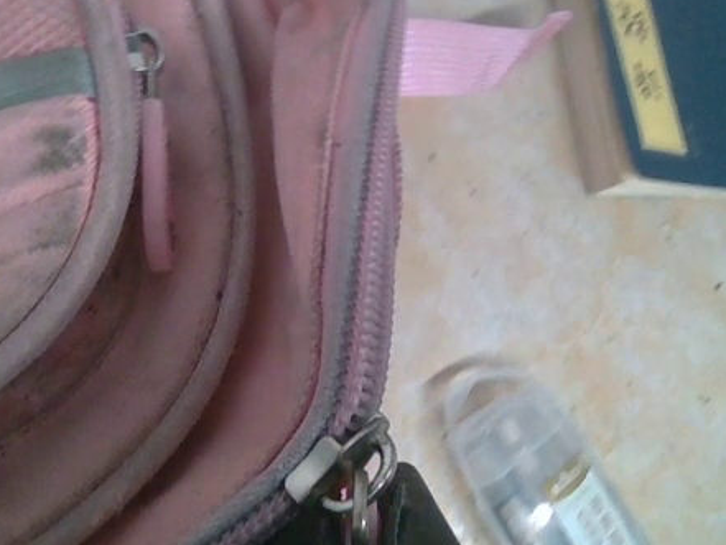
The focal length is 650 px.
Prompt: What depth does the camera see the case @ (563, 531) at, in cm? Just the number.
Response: 20.8

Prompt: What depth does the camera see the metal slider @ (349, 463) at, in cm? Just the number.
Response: 9.1

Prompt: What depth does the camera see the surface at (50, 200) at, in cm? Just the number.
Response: 16.8

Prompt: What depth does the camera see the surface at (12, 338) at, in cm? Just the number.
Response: 16.1

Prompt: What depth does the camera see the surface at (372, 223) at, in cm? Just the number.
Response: 12.3

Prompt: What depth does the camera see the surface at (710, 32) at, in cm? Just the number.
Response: 31.3

